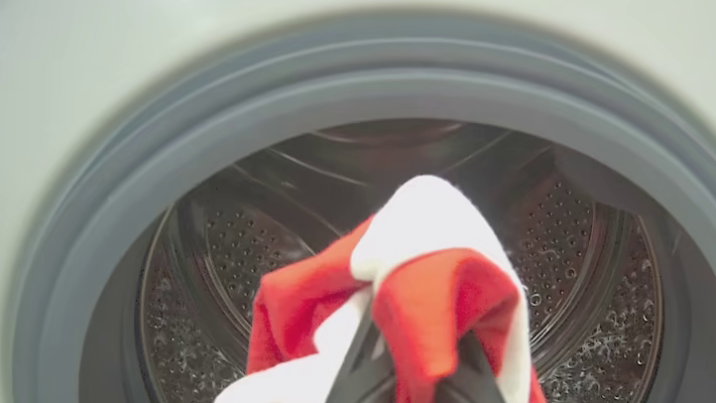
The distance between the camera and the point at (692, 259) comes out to 0.158 metres.
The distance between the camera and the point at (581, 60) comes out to 0.138 metres.
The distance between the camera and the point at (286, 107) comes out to 0.147 metres.
